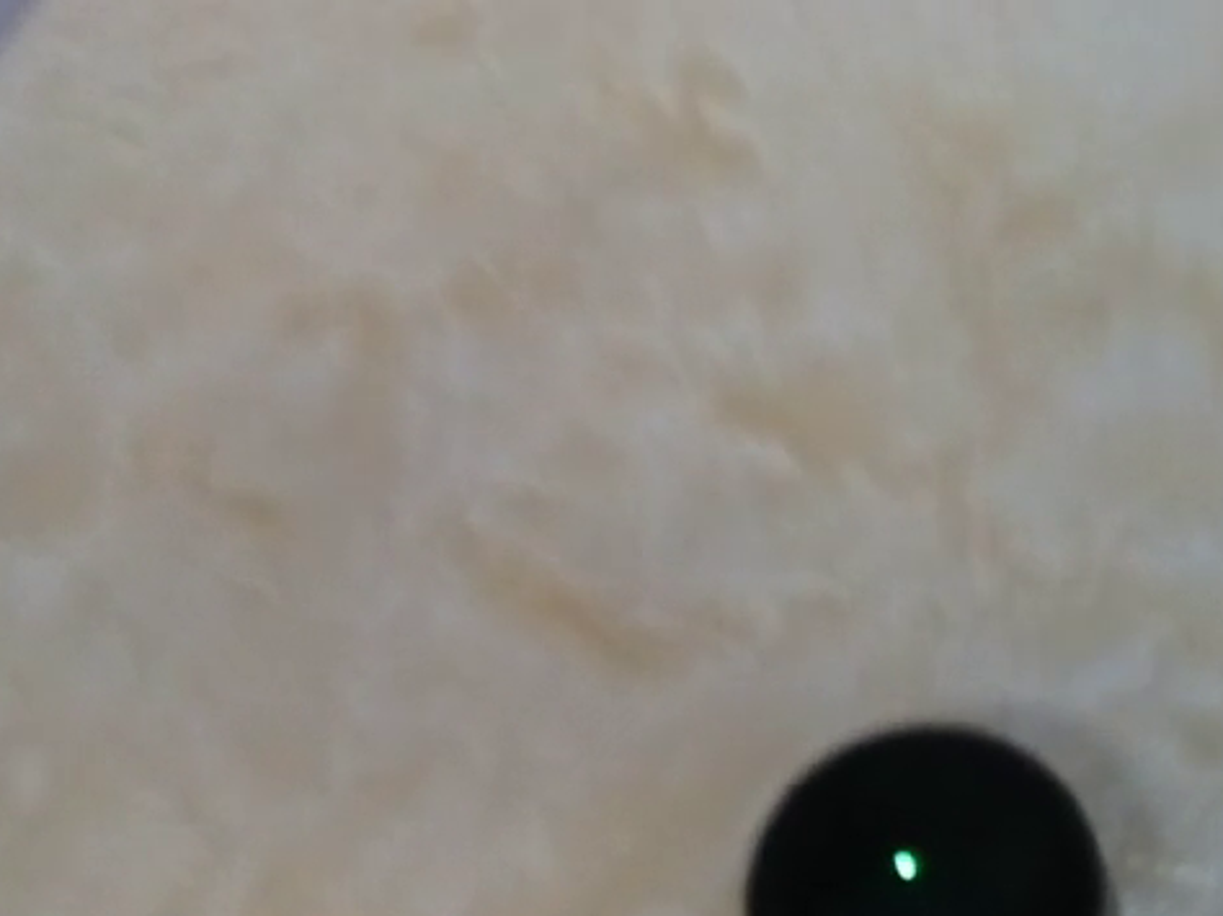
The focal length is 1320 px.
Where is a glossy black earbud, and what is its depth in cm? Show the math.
Position in the image: (927, 888)
Edge pixels: (746, 900), (1105, 900)
Apparent span = 1105 − 746 = 359 px
Actual span ≈ 4.8 cm
Distance = focal length × actual span / apparent span = 1320 × 4.8 / 359 = 17.6 cm
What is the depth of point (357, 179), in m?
0.35
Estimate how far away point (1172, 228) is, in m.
0.21
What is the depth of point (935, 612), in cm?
20.4
